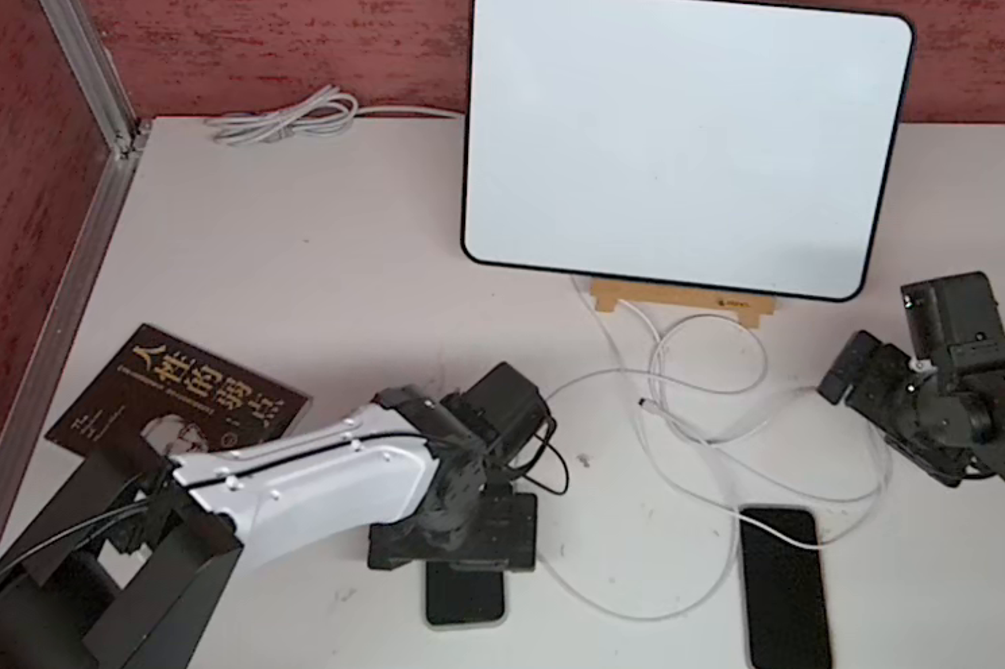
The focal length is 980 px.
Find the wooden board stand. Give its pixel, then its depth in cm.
(749, 306), 101.1 cm
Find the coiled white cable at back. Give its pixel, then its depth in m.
(235, 128), 1.195 m
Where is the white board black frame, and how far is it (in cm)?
(738, 144), 96.7 cm
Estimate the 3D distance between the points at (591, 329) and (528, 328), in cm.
6.9
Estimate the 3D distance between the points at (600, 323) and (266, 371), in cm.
35.2
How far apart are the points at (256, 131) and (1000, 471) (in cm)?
89.4
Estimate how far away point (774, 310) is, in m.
1.011
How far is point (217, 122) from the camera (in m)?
1.209
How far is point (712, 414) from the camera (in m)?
0.974
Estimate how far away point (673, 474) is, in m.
0.947
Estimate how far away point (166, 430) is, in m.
0.951
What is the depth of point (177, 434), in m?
0.945
